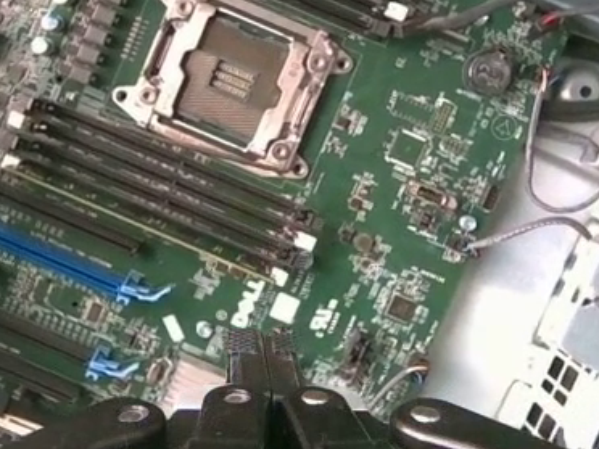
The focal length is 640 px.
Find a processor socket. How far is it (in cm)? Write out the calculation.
Position in the image: (231, 84)
Endpoints: (152, 47), (313, 112)
Apparent size = √((313 - 152)² + (112 - 47)²) = 174 px
Real size ≈ 8.5 cm
Depth = focal length × real size / apparent size = 640 × 8.5 / 174 = 31.3 cm
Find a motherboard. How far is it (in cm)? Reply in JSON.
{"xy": [187, 135], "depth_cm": 31.4}
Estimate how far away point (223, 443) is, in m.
0.089
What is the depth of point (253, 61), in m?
0.310
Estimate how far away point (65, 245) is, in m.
0.320
